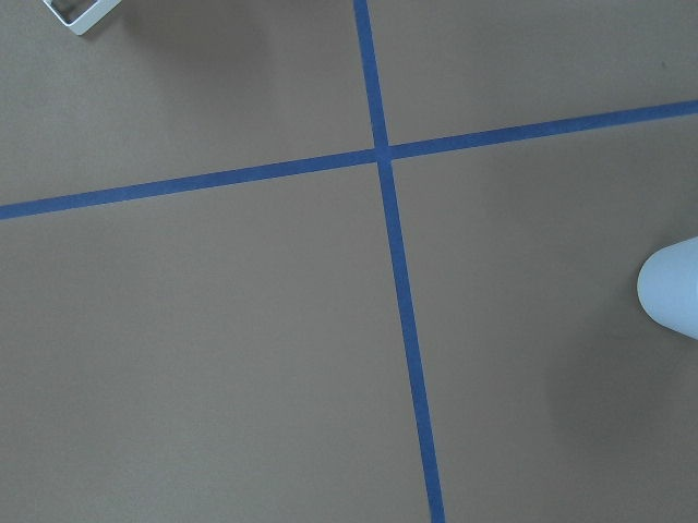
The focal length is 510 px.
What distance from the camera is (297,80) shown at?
362 mm

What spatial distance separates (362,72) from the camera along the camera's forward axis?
1.184 feet

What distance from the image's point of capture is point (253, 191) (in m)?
0.362

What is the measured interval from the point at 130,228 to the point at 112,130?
0.237ft

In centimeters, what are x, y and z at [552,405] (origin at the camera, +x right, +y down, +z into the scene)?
(14.2, 9.9, 35.5)

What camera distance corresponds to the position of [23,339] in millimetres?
365

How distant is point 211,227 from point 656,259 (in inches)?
12.05

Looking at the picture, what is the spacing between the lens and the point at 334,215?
1.183 ft

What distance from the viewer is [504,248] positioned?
14.07 inches

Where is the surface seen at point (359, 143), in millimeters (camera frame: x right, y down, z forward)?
(7, -86, 361)

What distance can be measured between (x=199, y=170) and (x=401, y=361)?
0.198m

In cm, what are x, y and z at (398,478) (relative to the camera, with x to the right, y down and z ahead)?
(3.5, 15.1, 35.7)

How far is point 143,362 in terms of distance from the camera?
36.2cm

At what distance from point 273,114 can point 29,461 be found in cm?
30.5

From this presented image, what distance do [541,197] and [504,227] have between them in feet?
0.109

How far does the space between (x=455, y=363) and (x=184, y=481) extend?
20.9 cm

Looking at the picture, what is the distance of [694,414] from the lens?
353 mm

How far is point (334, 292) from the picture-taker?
36.0cm
